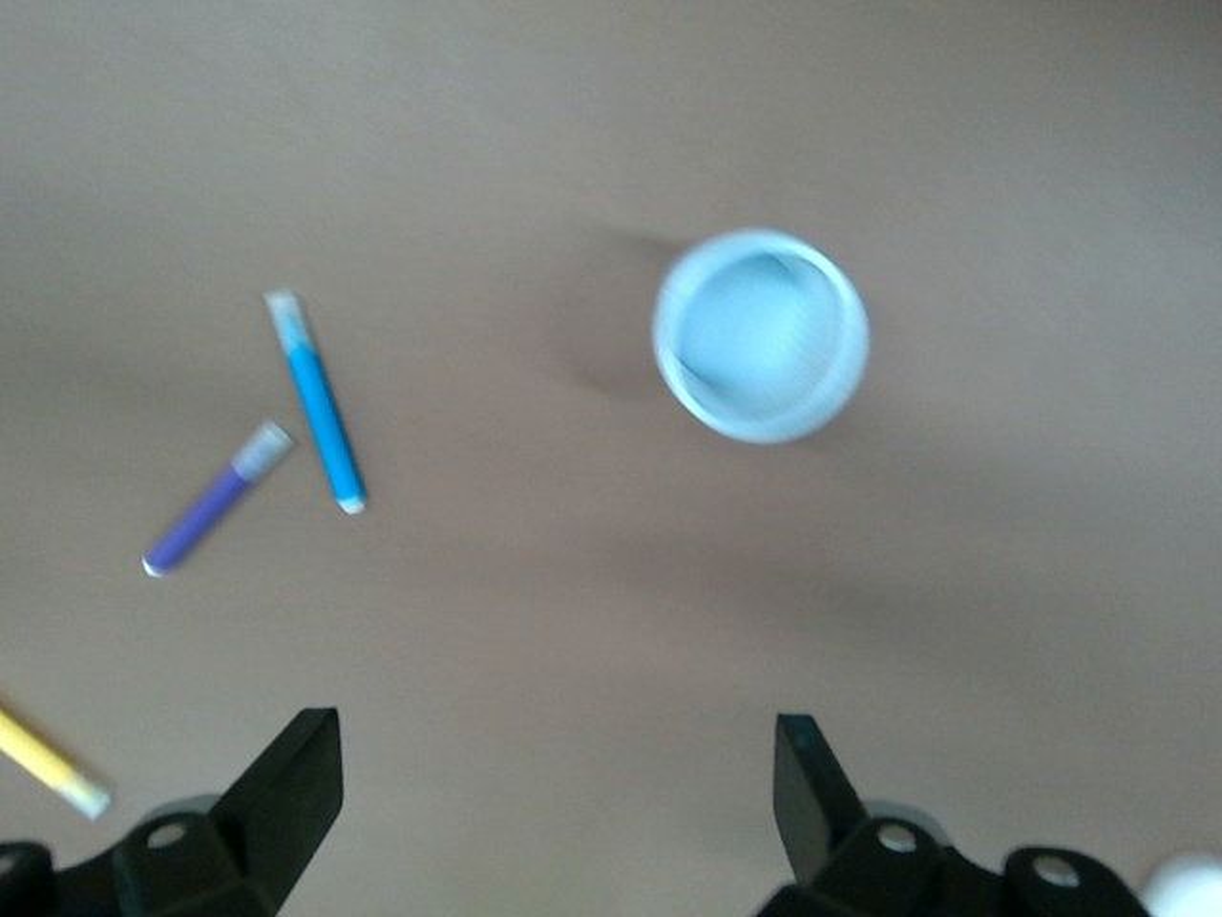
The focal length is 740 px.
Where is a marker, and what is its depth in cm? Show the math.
Position in the image: (281, 304)
Opposite edges: (279, 291), (357, 513)
Apparent size = √((357 − 279)² + (513 − 291)²) = 235 px
Physical size ≈ 13.8 cm
Depth = focal length × physical size ÷ apparent size = 740 × 13.8 ÷ 235 = 43.5 cm
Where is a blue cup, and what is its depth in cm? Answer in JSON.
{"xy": [760, 329], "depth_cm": 41.6}
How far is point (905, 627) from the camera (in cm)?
48.3
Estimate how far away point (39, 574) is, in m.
0.48
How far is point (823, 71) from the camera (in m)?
0.38
